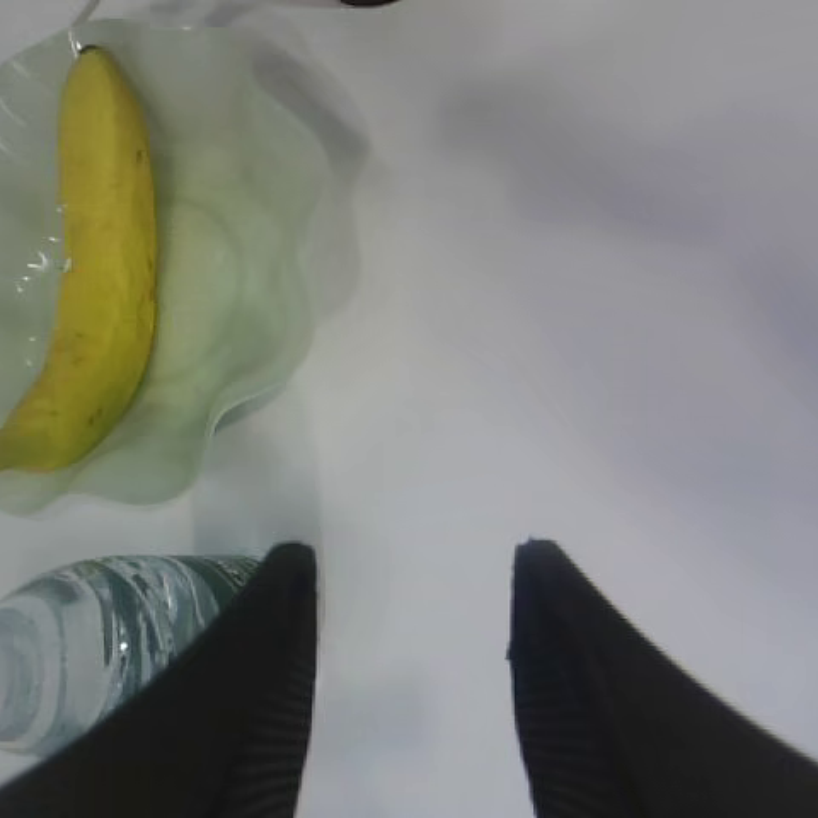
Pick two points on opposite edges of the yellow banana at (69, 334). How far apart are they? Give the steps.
Real size ≈ 16.5 cm
Edges: (25, 469), (141, 116)
Size in the image = √((141 - 25)² + (469 - 116)²) = 372 px
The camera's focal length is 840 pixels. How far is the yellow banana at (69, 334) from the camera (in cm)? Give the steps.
Distance = focal length × real size / size in the image = 840 × 16.5 / 372 = 37.3 cm
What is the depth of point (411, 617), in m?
0.34
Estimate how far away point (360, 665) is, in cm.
34.0
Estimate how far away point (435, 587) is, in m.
0.34
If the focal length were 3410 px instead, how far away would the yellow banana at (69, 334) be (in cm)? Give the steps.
Distance = focal length × real size / size in the image = 3410 × 16.5 / 372 = 151.2 cm
